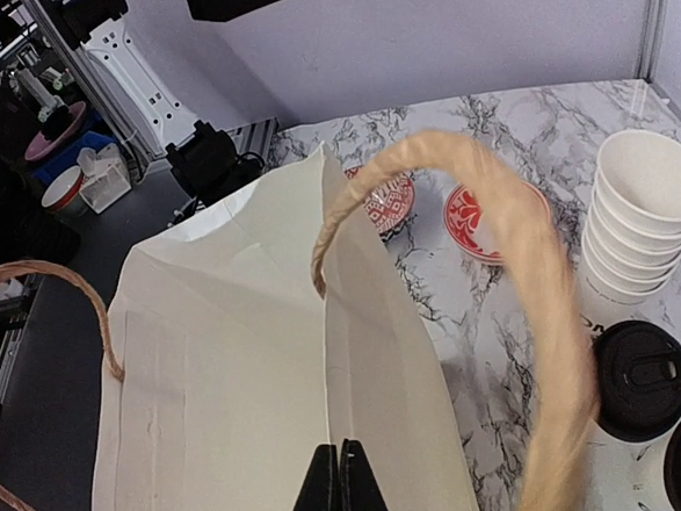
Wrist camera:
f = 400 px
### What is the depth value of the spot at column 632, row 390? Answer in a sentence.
Along the camera's viewing axis, the spot at column 632, row 390 is 8.1 in out.

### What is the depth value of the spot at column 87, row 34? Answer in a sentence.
Along the camera's viewing axis, the spot at column 87, row 34 is 14.3 in out.

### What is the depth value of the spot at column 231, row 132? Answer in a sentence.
Along the camera's viewing axis, the spot at column 231, row 132 is 29.0 in out.

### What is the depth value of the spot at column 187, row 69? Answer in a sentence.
Along the camera's viewing axis, the spot at column 187, row 69 is 24.8 in out.

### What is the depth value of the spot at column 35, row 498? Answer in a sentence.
Along the camera's viewing axis, the spot at column 35, row 498 is 15.0 in out.

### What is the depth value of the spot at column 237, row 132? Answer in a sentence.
Along the camera's viewing axis, the spot at column 237, row 132 is 28.5 in out.

